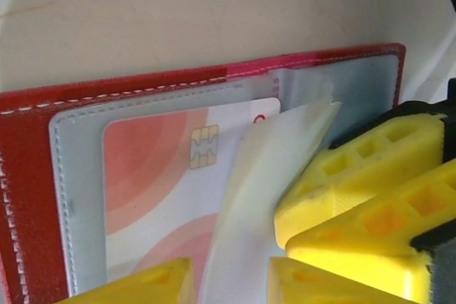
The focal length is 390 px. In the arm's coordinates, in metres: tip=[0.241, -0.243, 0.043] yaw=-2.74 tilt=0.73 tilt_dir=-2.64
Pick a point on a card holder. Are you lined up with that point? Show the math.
Card holder: at (5, 182)
Where the gripper would land if lowered straight down: (181, 238)
Offset right in the picture ≈ -0.038 m
Offset up in the picture ≈ 0.031 m
Picture right, in the arm's axes = (cos(yaw), sin(yaw)) = (cos(-2.74), sin(-2.74)) = (-0.920, -0.391)
Picture up, in the arm's axes = (-sin(yaw), cos(yaw)) = (0.391, -0.920)
Move = offset right × picture right + offset up × picture up = -0.038 × (-0.920, -0.391) + 0.031 × (0.391, -0.920) = (0.047, -0.014) m
Goal = tip + move = (0.241, -0.243) + (0.047, -0.014) = (0.288, -0.257) m
Length of the move = √(0.047² + (-0.014)²) = 0.049 m
Lined up (within 0.02 m)? 0.049 ≥ 0.02, so no
